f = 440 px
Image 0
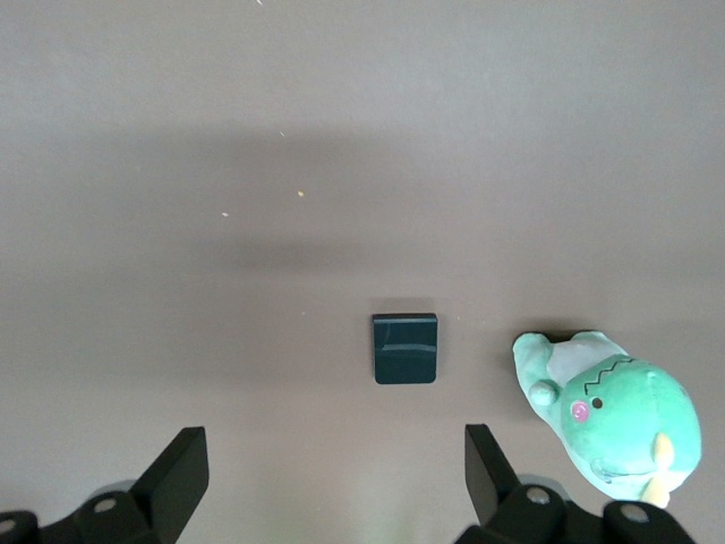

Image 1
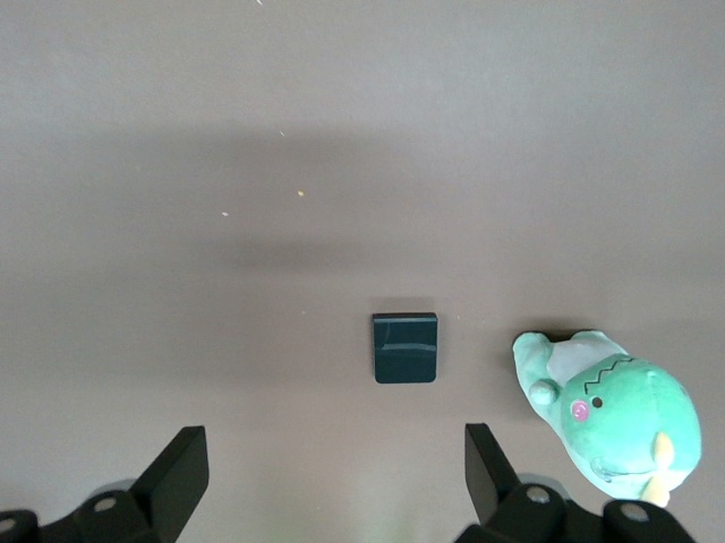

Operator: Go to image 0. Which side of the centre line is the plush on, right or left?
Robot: right
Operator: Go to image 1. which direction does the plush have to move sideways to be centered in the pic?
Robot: left
